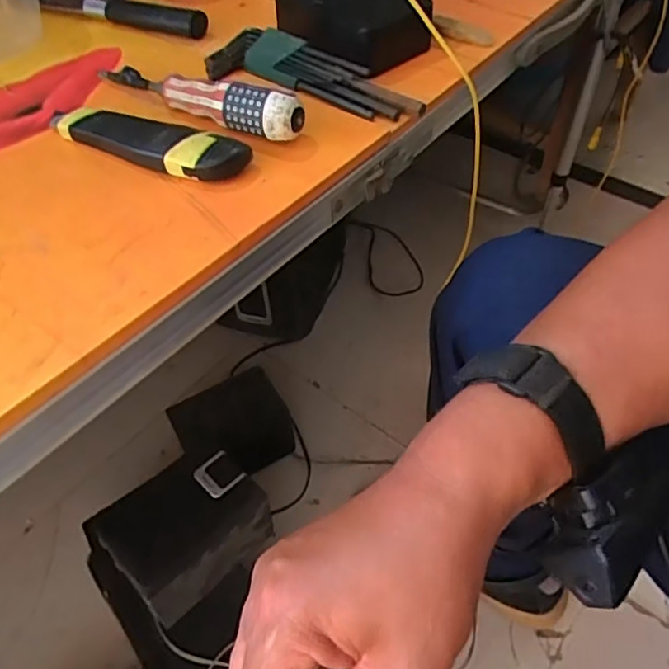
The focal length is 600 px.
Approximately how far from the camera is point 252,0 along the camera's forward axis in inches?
22.04

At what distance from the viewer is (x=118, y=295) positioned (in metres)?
0.319

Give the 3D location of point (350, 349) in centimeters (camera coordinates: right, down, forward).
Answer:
(2.7, 2.6, 103.9)

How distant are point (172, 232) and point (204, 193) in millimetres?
41

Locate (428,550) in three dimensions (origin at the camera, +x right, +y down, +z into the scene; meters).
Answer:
(0.035, 0.079, 0.222)

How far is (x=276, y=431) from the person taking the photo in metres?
0.829

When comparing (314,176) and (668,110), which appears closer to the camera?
(314,176)

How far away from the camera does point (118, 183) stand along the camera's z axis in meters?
0.386

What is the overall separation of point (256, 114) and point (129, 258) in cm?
12.9

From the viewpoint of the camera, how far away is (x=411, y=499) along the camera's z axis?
0.784 feet

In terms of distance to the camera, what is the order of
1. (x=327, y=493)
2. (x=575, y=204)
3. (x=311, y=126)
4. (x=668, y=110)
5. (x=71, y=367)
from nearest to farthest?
(x=71, y=367) < (x=311, y=126) < (x=327, y=493) < (x=575, y=204) < (x=668, y=110)

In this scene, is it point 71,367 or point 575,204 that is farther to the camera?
point 575,204

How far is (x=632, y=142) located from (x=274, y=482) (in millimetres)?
1095

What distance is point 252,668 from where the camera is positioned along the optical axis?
0.216 m

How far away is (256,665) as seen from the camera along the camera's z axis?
0.708 feet

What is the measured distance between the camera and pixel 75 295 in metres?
0.321

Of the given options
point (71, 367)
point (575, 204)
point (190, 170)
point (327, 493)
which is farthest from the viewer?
point (575, 204)

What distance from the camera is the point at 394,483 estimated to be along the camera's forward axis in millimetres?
248

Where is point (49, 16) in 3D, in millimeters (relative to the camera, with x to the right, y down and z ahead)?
(-250, -279, 526)

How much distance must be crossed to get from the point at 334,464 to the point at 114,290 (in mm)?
564

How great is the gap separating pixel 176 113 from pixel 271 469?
1.696 ft

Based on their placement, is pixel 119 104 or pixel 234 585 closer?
pixel 119 104

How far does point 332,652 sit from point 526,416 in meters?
0.117
